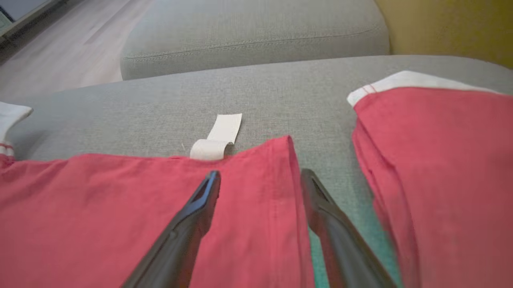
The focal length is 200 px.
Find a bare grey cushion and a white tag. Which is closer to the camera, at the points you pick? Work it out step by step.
Bare grey cushion: pixel (194, 35), depth ~ 35.4 cm
White tag: pixel (207, 150), depth ~ 14.6 cm
Comparison: 14.6 < 35.4
Closer to the camera: white tag
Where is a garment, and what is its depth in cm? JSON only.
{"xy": [433, 135], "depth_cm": 9.6}
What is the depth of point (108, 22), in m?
1.45
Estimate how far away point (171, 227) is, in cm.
7.1
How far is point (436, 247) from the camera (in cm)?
7.9
